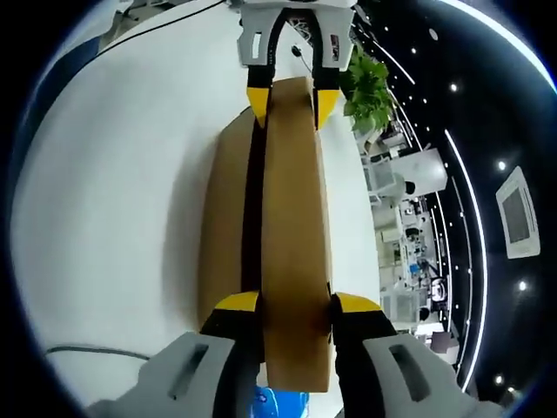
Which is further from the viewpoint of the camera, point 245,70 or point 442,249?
point 442,249

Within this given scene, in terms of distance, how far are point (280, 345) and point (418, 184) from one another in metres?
6.071

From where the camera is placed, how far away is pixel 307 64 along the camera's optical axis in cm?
77.8

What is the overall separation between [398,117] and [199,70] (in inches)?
274.87

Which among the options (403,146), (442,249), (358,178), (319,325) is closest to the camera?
(319,325)

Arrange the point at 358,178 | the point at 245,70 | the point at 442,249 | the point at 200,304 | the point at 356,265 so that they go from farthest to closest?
the point at 442,249
the point at 358,178
the point at 356,265
the point at 245,70
the point at 200,304

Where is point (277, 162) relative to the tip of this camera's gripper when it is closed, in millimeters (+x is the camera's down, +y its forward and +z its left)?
(-93, 9, 21)

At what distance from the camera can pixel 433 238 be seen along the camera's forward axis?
4427 millimetres

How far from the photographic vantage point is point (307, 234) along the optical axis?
0.115m

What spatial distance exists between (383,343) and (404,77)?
675.8cm

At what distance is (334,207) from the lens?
0.534 metres

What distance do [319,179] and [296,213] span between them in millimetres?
31

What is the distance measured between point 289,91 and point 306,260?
0.600 feet

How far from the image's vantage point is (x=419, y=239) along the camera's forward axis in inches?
186.03

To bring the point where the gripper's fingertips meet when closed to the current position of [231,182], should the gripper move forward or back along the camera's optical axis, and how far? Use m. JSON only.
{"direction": "forward", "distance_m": 0.064}

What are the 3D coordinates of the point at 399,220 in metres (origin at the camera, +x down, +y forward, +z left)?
(0.152, 2.919, -1.961)

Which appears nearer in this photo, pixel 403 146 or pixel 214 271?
pixel 214 271

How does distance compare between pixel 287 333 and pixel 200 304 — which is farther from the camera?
pixel 200 304

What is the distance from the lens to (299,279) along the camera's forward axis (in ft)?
0.348

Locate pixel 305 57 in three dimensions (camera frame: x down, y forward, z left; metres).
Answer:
(-0.917, 0.804, -0.086)

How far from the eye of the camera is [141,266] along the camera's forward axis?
0.439 feet

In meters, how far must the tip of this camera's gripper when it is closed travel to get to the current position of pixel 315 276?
0.028

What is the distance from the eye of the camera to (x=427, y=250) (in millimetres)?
4498

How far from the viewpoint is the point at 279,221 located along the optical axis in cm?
12.0

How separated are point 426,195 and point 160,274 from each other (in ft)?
21.278

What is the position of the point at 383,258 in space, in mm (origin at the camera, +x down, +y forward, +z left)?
(1143, 4081, -2314)

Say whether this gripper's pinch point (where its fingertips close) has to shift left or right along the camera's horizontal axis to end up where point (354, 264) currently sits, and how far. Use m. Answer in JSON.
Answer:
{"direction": "right", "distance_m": 0.204}
